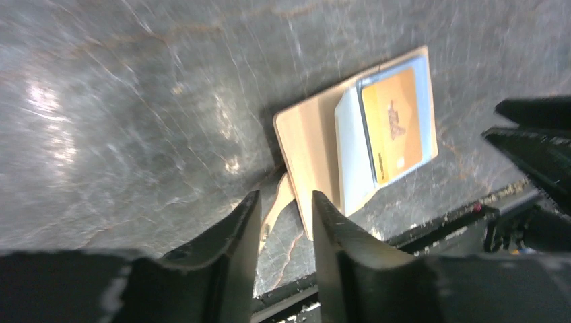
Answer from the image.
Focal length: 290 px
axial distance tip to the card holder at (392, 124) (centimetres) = 9.3
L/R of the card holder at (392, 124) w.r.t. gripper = right
